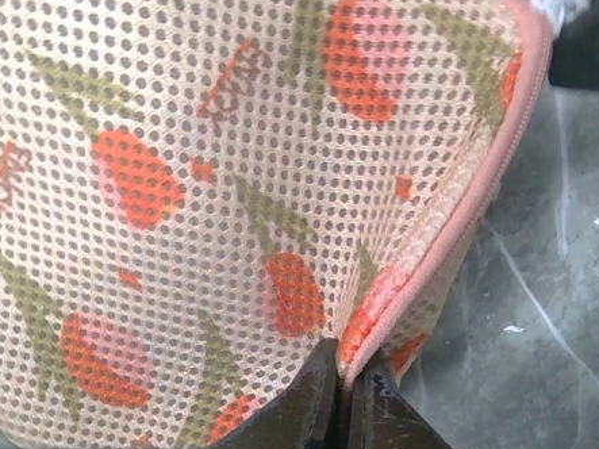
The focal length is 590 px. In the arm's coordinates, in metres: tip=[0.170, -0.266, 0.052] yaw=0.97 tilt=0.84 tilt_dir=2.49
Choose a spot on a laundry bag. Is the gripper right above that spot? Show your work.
Laundry bag: at (171, 149)
Where the gripper would land: (351, 333)
Gap right in the image: about -0.044 m
Gap up in the image: about 0.050 m
Image right, in the arm's axes = (cos(yaw), sin(yaw)) = (cos(0.97), sin(0.97)) = (0.565, 0.825)
Image up, in the arm's axes = (-sin(yaw), cos(yaw)) = (-0.825, 0.565)
Move = gap right * image right + gap up * image up = -0.044 * (0.565, 0.825) + 0.050 * (-0.825, 0.565) = (-0.066, -0.008) m
New position = tip + move = (0.170, -0.266) + (-0.066, -0.008) = (0.104, -0.274) m
Length of the move = sqrt((-0.066)^2 + (-0.008)^2) = 0.066 m
Lined up (within 0.02 m)? 0.066 >= 0.02, so no
